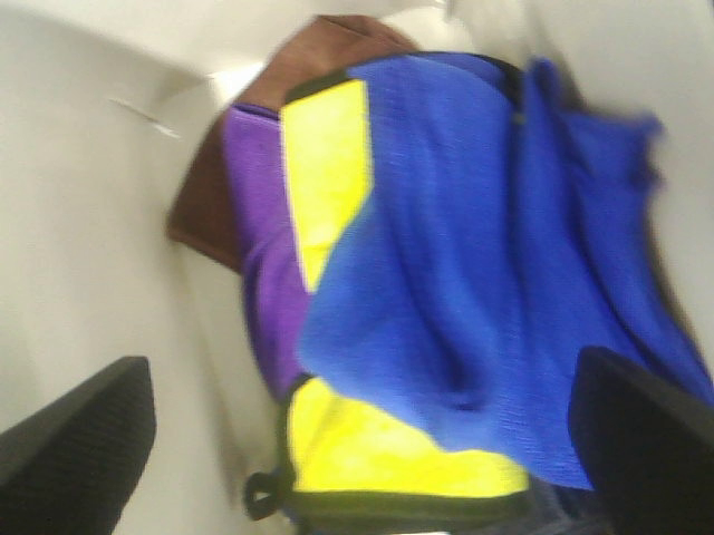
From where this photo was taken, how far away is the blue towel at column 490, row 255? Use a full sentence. Seen from the camera, the blue towel at column 490, row 255 lies at a depth of 233 mm.
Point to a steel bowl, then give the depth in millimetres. I don't see any steel bowl in this image.
